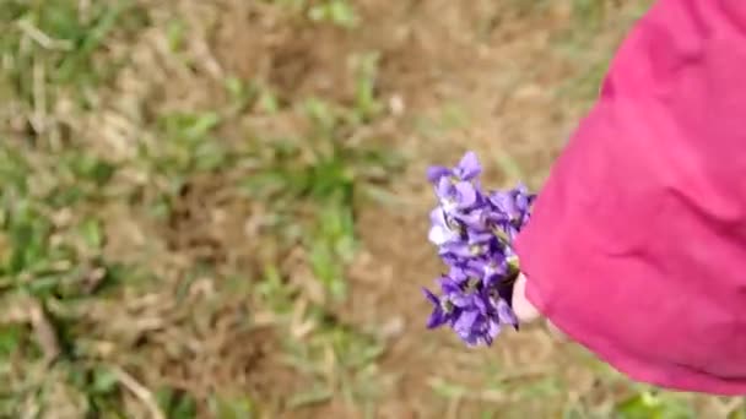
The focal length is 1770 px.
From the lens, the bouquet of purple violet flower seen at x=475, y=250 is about 69cm away.
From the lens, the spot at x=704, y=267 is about 57cm away.
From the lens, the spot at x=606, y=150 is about 57cm away.
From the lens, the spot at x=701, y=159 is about 56cm away.
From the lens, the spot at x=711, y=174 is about 55cm away.
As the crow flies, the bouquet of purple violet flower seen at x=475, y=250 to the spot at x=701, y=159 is 15cm.
